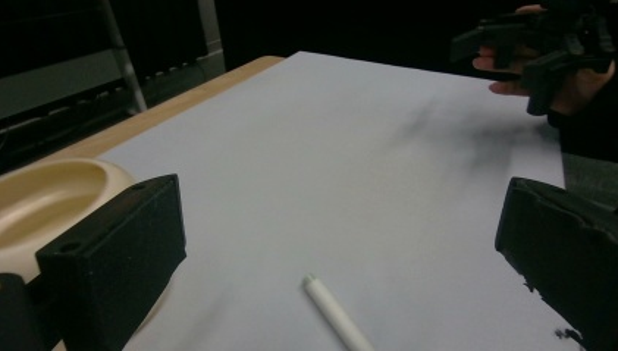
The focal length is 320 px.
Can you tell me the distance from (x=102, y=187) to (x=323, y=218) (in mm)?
183

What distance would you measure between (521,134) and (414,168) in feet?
0.588

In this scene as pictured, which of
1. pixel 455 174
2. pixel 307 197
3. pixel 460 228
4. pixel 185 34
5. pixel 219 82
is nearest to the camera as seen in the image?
pixel 460 228

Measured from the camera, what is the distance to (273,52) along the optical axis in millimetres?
1289

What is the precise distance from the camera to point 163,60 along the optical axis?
2.388 m

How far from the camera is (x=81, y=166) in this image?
0.711ft

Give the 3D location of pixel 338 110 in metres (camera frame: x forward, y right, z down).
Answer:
(0.488, 0.045, -0.099)

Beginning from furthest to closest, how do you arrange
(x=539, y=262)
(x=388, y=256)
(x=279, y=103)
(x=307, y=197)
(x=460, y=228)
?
(x=279, y=103) > (x=307, y=197) > (x=460, y=228) > (x=388, y=256) > (x=539, y=262)

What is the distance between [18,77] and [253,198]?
1694 mm

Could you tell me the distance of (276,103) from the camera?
514 millimetres

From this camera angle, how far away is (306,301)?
0.238 meters

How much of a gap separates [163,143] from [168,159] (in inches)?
1.65

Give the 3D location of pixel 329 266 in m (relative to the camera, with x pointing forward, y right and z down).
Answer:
(0.263, 0.017, 0.075)

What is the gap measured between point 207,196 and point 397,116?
29.3cm

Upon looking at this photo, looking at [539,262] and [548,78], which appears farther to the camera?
[548,78]

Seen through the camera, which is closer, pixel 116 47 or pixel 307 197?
pixel 307 197

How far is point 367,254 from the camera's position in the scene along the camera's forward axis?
0.889ft

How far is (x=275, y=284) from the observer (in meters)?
0.250

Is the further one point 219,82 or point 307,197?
point 219,82

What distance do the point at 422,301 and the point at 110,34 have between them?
6.015ft

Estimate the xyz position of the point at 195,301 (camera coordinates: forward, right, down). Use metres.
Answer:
(0.239, -0.085, 0.095)

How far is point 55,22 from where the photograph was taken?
149.5 centimetres

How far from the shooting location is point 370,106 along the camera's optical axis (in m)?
0.499
